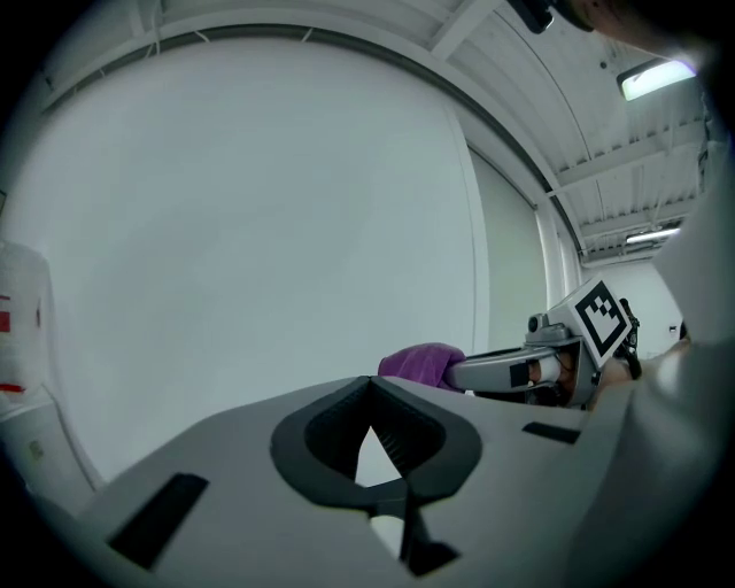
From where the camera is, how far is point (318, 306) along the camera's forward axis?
0.322 meters

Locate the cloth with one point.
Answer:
(423, 361)

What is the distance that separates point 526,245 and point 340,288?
6.565 ft

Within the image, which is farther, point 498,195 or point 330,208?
point 498,195

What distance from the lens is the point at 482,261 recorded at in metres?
0.601

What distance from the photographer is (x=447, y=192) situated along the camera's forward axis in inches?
20.92

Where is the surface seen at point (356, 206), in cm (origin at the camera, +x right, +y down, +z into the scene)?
(-2.7, -19.8, 36.5)

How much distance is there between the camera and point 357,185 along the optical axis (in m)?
0.367

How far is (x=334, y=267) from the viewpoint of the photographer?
339 mm

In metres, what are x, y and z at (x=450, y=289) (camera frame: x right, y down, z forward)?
(0.256, -0.012, 0.510)

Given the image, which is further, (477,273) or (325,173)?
(477,273)

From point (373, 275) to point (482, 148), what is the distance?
5.337 feet

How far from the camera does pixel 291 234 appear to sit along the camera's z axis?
1.001ft

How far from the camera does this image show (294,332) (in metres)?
0.300

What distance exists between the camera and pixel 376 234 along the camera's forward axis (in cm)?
38.5

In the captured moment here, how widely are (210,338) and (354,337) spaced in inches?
10.73

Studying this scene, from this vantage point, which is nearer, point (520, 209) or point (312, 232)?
point (312, 232)

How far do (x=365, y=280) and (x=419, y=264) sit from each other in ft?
0.554
